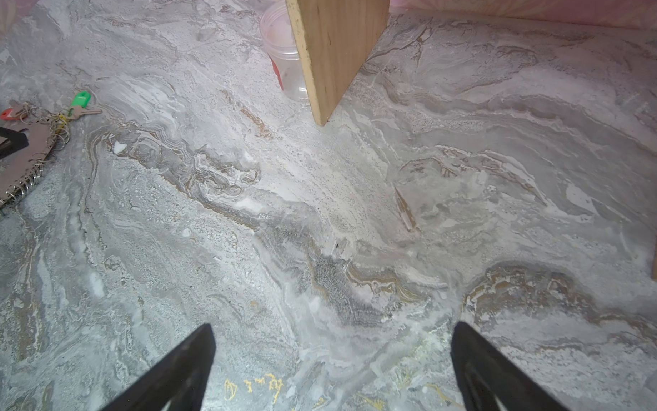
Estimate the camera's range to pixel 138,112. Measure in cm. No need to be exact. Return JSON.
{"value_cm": 37}
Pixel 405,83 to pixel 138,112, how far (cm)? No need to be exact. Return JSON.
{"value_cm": 40}
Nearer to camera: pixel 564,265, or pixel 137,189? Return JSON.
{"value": "pixel 564,265"}
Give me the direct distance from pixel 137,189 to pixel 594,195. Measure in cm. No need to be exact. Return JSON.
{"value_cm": 55}
